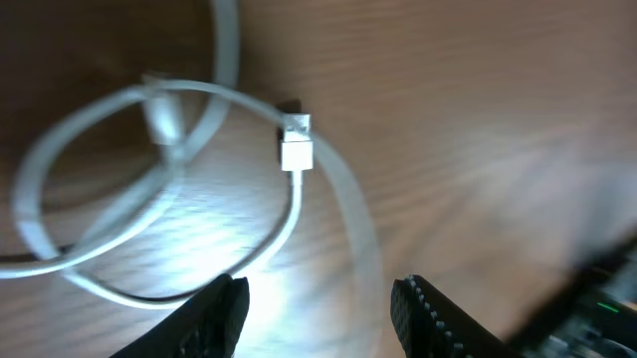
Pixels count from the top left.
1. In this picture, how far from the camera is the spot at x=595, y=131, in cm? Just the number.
32.0
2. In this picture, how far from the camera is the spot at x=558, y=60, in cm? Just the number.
24.8
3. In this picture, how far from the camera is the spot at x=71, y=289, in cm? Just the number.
12.2
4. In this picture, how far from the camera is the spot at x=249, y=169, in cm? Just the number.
14.5
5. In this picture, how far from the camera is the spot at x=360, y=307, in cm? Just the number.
21.3
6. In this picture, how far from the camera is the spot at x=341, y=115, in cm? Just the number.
16.1
